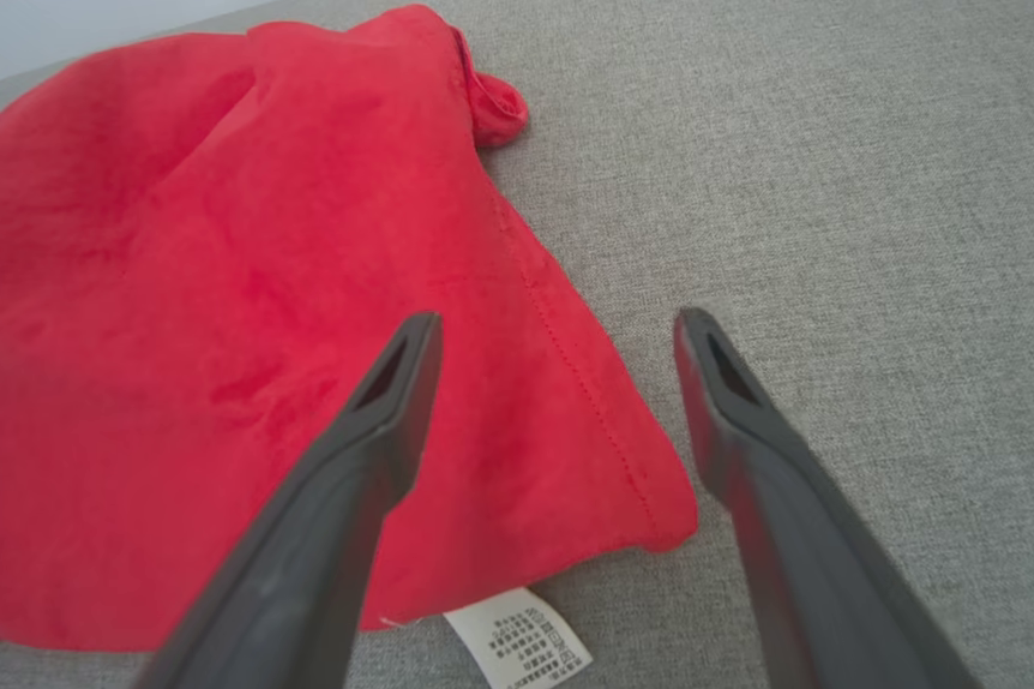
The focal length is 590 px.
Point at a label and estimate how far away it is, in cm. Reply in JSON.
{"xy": [518, 639], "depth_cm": 13.4}
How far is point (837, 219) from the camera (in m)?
0.183
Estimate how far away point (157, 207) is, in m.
0.223
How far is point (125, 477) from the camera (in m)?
0.160
